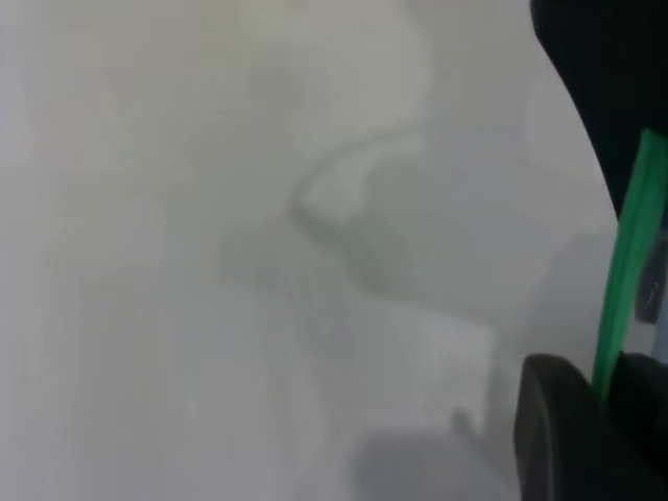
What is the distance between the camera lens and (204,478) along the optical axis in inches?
10.58

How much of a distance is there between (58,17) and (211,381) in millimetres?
234

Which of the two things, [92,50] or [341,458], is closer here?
[341,458]

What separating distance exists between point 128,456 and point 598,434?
0.230 meters

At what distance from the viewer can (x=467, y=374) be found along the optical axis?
0.872 ft

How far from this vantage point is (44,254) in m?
0.315

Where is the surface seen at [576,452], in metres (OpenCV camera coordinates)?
(0.033, 0.027, 0.091)

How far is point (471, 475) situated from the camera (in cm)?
25.5

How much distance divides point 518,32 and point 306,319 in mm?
174

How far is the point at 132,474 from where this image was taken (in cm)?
27.4

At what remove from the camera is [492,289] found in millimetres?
274

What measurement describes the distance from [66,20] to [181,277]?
178 mm

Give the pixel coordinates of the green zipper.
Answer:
[630,271]

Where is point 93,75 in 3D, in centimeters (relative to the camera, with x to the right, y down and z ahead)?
(-13.4, -9.9, 34.9)

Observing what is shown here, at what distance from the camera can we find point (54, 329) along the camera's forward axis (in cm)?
29.8

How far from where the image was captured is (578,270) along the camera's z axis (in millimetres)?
274

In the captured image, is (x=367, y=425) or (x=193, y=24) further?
(x=193, y=24)
